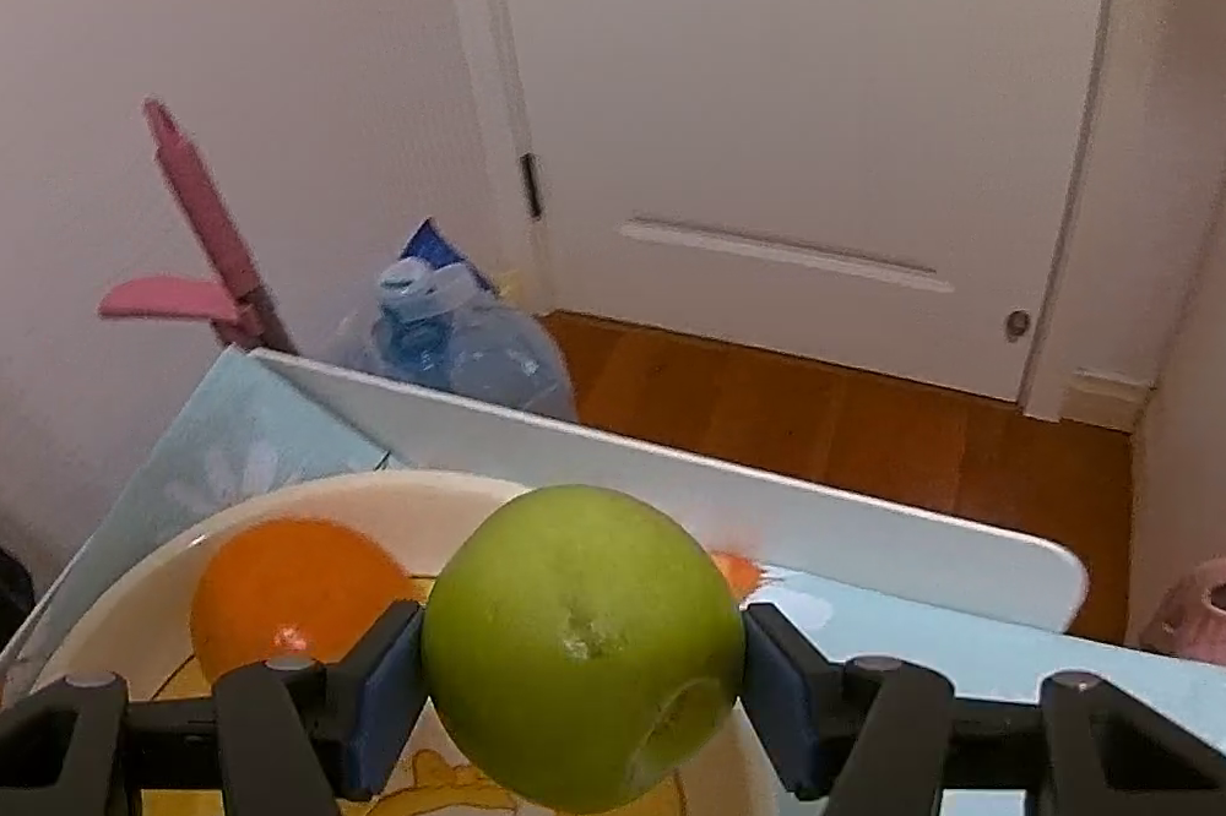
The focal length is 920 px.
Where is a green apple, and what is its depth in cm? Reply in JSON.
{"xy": [582, 643], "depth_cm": 11.5}
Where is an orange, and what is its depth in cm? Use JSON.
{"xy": [288, 594], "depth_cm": 21.1}
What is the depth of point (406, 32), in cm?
107.7
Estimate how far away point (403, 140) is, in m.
1.133
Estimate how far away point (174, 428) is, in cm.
26.5
